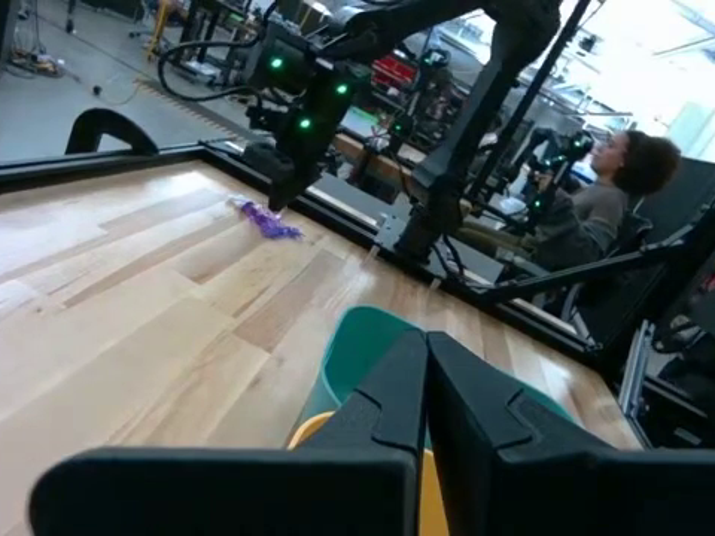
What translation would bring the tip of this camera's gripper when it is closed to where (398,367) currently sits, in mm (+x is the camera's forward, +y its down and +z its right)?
(-26, -3, -9)

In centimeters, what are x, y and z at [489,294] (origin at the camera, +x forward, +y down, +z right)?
(74.9, 4.1, 20.8)

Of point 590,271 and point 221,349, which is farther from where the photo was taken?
point 590,271

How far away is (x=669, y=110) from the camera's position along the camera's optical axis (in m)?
4.457

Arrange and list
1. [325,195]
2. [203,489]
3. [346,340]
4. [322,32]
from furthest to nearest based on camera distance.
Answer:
1. [325,195]
2. [322,32]
3. [346,340]
4. [203,489]

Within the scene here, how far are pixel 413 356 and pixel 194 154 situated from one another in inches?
28.74

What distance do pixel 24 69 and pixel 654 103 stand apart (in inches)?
209.38

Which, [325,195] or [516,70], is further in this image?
[325,195]

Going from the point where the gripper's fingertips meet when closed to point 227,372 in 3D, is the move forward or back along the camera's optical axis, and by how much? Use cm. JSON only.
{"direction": "forward", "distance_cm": 25.9}

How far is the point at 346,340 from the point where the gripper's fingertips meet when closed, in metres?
0.270

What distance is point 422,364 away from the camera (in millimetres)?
84

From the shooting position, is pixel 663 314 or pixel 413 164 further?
pixel 413 164

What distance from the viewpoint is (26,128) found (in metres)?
2.699

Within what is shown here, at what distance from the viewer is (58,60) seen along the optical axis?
3.810 m

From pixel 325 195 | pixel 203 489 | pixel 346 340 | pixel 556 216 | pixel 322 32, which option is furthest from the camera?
pixel 556 216

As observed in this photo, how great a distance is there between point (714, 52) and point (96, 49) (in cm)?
586.3

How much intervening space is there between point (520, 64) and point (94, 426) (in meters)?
0.637

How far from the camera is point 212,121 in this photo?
14.918ft

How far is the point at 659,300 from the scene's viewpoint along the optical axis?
2.306ft

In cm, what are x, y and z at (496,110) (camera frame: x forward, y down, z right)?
(67.5, -22.3, 19.9)

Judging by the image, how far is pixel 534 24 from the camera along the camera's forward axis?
610 millimetres

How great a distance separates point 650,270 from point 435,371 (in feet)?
2.652

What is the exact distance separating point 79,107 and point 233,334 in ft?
11.804

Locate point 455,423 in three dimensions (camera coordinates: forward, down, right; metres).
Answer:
(0.076, 0.025, 0.016)

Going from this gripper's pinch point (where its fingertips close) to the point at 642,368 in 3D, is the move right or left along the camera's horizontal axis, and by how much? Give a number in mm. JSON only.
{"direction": "right", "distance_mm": 408}

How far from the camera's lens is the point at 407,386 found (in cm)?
7.5

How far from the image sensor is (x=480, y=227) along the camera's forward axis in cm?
187.9
